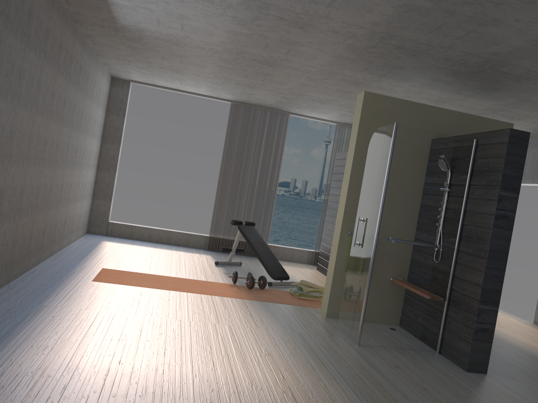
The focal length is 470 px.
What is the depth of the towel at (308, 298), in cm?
596.9
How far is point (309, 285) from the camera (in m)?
5.92
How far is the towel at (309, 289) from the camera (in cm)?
600.6
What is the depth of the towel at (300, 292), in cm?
599.3
